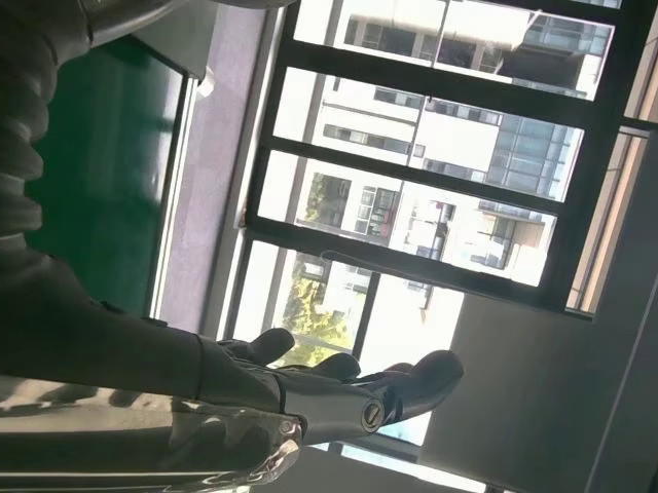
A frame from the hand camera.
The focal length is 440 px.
point <481, 462> camera distance:
6.9 feet.
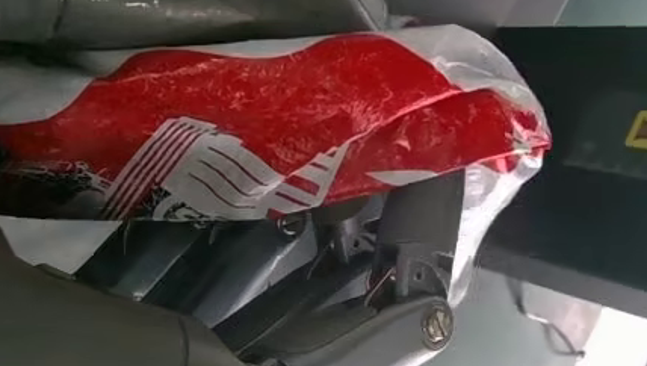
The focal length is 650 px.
point <620, 85> camera distance:
1.0 feet.
